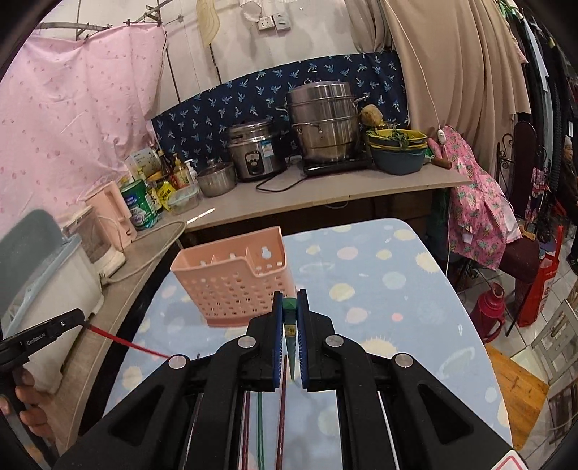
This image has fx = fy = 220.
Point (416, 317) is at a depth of 0.31 meters.
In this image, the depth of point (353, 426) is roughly 0.04 meters.
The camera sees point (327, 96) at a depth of 0.67 meters.
